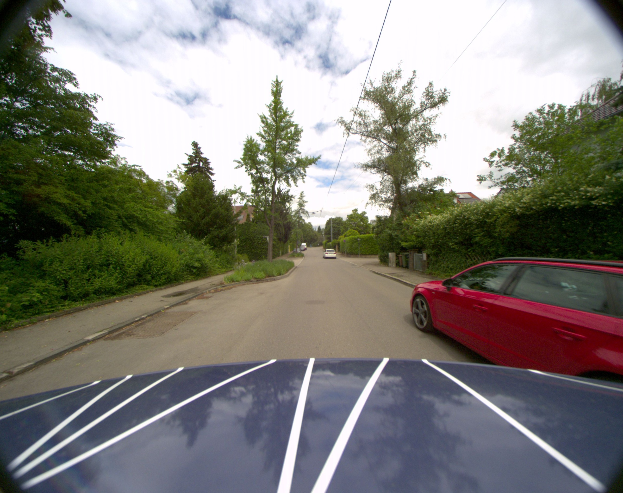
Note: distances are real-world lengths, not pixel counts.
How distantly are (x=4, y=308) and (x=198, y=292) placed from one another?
4134 millimetres

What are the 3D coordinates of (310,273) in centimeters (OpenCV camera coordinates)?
(-14, 161, 1427)

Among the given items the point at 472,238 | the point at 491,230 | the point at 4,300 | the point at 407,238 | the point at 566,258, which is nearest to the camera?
the point at 4,300

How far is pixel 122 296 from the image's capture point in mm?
6938

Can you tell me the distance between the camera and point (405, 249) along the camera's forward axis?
1743cm

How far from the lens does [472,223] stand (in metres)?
8.38

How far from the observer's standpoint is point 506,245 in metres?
7.14

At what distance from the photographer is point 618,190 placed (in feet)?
14.1

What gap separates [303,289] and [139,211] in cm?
1075

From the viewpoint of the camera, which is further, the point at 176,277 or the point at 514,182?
the point at 514,182

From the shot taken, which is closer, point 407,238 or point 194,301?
point 194,301

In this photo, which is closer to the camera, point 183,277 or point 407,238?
point 183,277

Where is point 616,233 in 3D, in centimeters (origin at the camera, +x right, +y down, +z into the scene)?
(627, -32, 451)

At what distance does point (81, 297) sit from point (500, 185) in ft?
49.7

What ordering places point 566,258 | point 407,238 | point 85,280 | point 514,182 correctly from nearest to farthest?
point 566,258
point 85,280
point 514,182
point 407,238

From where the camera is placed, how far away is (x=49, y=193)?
20.3 ft

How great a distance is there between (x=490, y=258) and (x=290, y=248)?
55449mm

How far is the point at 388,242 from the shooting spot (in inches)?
687

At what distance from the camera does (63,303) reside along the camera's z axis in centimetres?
559

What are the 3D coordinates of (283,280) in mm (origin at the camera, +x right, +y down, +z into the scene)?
(-1526, 1619, 11193)

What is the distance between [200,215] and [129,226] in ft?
12.9

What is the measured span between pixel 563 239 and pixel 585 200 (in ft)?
3.93

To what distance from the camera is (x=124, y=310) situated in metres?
6.05
